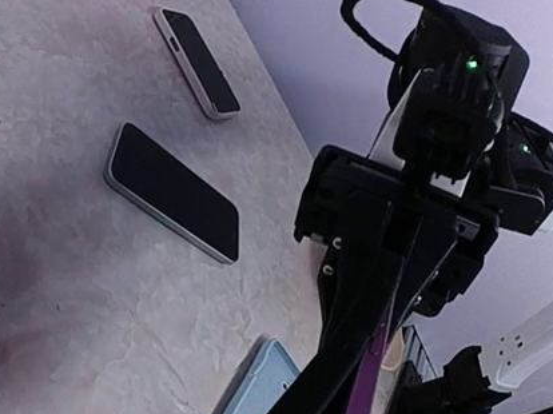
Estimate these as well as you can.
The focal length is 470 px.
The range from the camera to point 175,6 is 57.2 cm.
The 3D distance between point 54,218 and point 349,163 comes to 18.7 cm.
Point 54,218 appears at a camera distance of 28.0 cm.
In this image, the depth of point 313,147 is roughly 83.3 cm.
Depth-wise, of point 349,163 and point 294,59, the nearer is point 349,163.
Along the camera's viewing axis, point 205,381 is 32.8 cm out.
